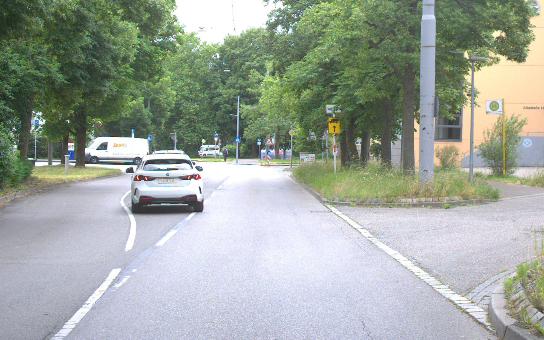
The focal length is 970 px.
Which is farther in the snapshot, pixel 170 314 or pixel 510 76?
pixel 510 76

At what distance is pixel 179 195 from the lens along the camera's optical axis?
23.3 m

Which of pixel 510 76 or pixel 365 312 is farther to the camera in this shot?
pixel 510 76

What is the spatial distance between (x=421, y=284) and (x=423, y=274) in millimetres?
902

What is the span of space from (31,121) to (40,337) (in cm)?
3456

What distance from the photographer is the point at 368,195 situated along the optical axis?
1058 inches

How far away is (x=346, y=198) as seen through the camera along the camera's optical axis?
27.3 metres

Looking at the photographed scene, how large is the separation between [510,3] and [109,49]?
17.9 m

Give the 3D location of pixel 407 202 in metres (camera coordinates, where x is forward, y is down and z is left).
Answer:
(25.89, 0.94, -3.66)

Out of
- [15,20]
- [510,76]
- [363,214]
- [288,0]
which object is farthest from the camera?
[510,76]

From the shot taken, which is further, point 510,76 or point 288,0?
point 510,76

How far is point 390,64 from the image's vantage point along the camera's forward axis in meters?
34.3

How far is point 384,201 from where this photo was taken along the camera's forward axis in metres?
26.2

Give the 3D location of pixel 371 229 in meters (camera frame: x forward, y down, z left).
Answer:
(18.95, 1.23, -1.98)

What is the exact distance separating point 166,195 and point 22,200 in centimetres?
755

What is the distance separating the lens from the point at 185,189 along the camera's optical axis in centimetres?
2332

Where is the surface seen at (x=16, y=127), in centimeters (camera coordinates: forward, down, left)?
(3545, -142, 926)

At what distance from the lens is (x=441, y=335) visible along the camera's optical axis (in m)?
8.23

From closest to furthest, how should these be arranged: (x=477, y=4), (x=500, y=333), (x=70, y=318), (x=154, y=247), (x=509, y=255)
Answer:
(x=500, y=333)
(x=70, y=318)
(x=509, y=255)
(x=154, y=247)
(x=477, y=4)

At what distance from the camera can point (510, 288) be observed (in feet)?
30.9

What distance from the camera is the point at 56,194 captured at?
1304 inches

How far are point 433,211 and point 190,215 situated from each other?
595cm

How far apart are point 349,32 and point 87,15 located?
36.0 ft
